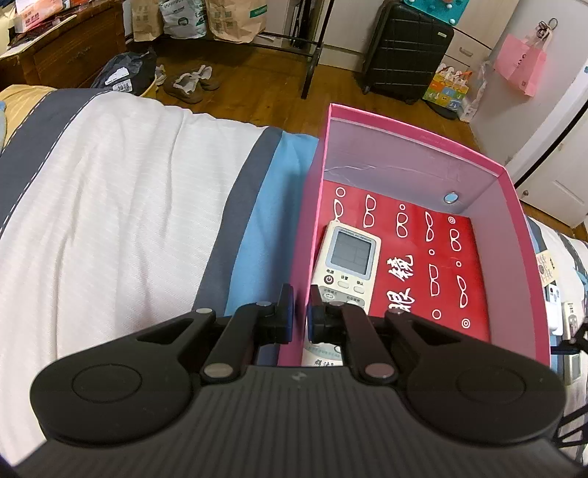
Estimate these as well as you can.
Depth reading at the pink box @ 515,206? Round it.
0.22 m
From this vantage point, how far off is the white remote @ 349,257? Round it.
0.24 m
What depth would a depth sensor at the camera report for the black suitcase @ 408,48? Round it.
1.03 m
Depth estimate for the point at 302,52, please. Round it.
1.20 m
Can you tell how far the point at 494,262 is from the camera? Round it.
0.24 m
